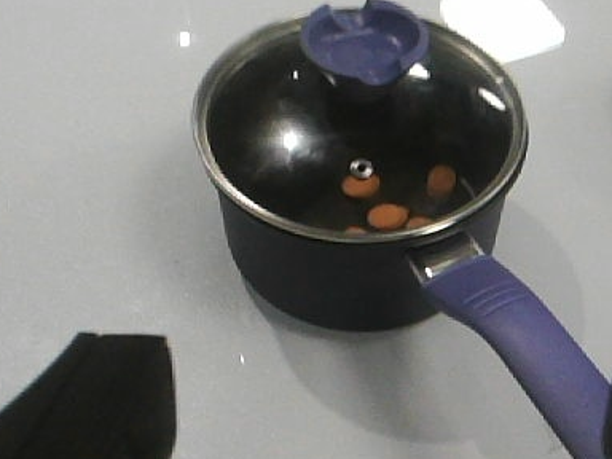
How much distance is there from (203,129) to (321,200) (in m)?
0.093

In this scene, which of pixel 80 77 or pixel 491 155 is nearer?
pixel 491 155

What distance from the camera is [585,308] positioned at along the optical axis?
42.7cm

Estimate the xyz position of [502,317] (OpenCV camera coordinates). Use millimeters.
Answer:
(81, 36, 315)

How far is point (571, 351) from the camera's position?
0.302 meters

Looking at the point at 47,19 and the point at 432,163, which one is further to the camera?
the point at 47,19

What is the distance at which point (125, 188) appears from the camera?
1.651 ft

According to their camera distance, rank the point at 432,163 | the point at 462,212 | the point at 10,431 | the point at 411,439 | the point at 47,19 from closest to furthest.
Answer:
the point at 10,431, the point at 462,212, the point at 411,439, the point at 432,163, the point at 47,19

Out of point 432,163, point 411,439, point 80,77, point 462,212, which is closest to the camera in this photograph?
point 462,212

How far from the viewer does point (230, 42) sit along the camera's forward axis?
23.43 inches

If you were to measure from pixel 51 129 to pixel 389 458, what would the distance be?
31.5cm

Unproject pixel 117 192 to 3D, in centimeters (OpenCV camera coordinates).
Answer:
(-11.6, -2.3, 50.2)

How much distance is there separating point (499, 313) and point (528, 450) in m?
0.103

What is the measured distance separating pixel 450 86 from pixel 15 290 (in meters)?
0.268

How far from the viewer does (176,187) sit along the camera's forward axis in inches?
19.77

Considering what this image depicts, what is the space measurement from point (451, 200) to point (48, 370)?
0.382 metres

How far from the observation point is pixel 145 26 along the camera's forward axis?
0.609 meters

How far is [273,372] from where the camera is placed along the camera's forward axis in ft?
1.370

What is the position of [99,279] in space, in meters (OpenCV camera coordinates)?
(-0.116, 0.028, 0.460)

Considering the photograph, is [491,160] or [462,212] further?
[491,160]

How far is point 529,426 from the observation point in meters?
0.389

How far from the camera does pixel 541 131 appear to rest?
517mm

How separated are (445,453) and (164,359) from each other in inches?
12.07
